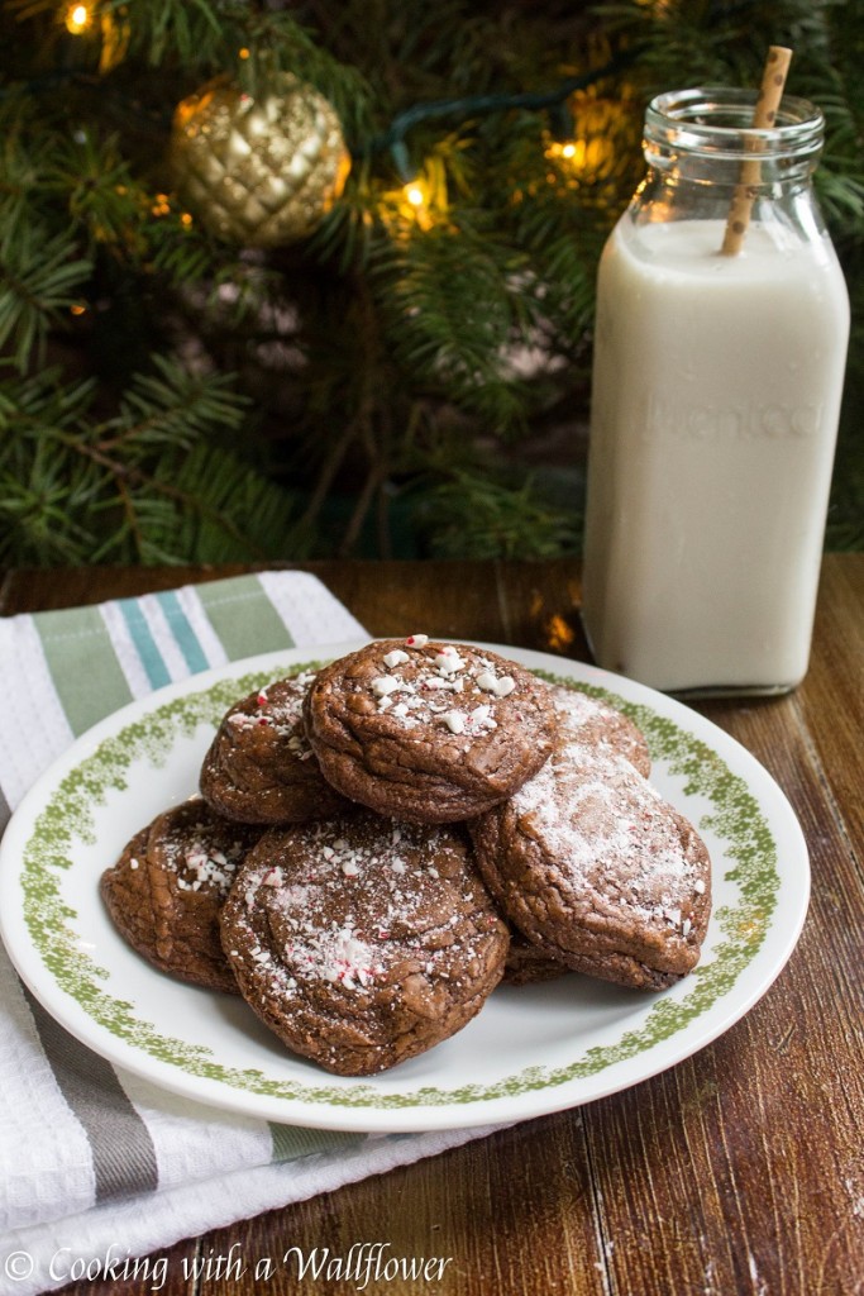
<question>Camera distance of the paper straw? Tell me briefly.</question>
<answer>61.2cm from the camera.</answer>
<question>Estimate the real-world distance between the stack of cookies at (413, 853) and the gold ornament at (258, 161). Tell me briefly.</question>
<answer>I'd say 27.4cm.</answer>
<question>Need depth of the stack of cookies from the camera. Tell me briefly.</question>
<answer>About 52.5cm from the camera.</answer>
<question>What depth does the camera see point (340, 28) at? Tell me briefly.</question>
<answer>Close to 79.8cm.</answer>
